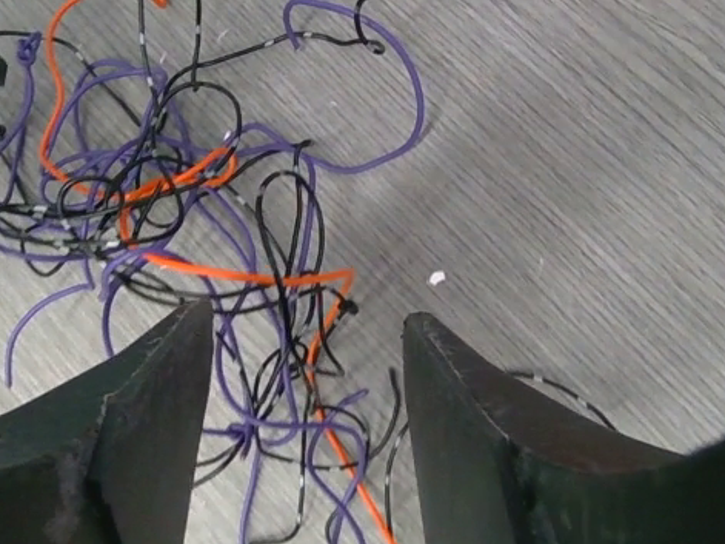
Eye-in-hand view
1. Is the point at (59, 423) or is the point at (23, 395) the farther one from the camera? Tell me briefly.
I think the point at (23, 395).
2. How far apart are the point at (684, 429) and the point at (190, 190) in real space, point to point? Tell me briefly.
My estimate is 0.164 m.
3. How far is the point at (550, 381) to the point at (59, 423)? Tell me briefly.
Approximately 0.147 m.
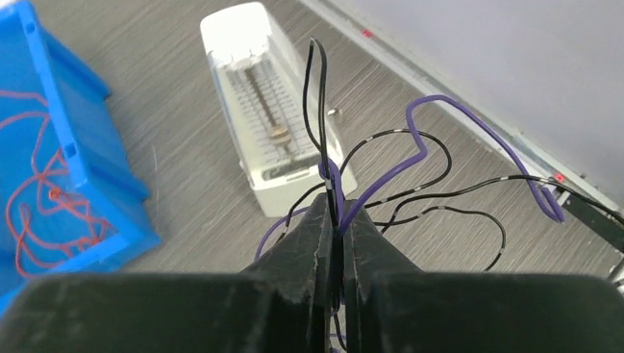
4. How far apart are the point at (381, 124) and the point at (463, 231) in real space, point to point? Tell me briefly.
My estimate is 0.132 m.
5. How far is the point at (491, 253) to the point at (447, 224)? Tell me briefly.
Approximately 0.046 m.
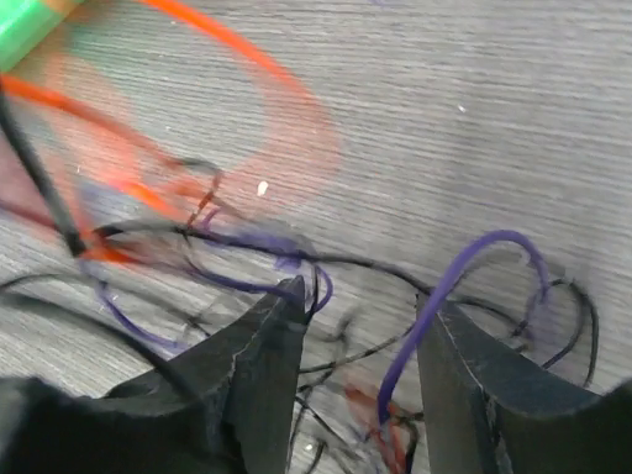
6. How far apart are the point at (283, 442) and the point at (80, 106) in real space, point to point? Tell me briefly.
My estimate is 0.220 m.
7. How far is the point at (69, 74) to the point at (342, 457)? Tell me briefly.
Approximately 0.233 m.
